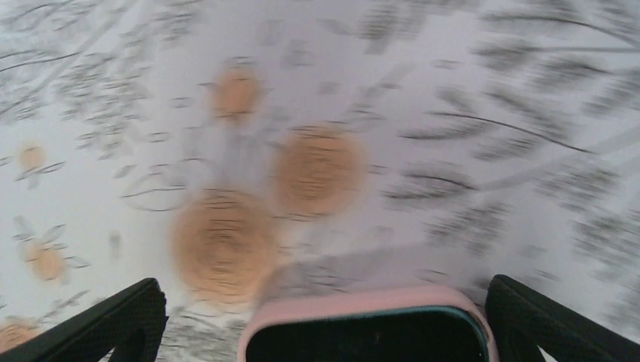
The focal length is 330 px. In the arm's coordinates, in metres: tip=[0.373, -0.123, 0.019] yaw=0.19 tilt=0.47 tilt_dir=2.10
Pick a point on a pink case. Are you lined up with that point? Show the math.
Pink case: at (309, 308)
Going straight down, the gripper lands at: (334, 287)
Error right in the image ≈ -0.007 m
Error up in the image ≈ -0.006 m
Image right, in the arm's axes = (cos(yaw), sin(yaw)) = (cos(0.19), sin(0.19)) = (0.982, 0.189)
Image up, in the arm's axes = (-sin(yaw), cos(yaw)) = (-0.189, 0.982)
Move = error right × image right + error up × image up = -0.007 × (0.982, 0.189) + (-0.006) × (-0.189, 0.982) = (-0.006, -0.007) m
Goal = tip + move = (0.373, -0.123) + (-0.006, -0.007) = (0.367, -0.130) m
Distance to move = √((-0.006)² + (-0.007)²) = 0.009 m
Lined up (within 0.02 m)? 0.009 < 0.02, so yes
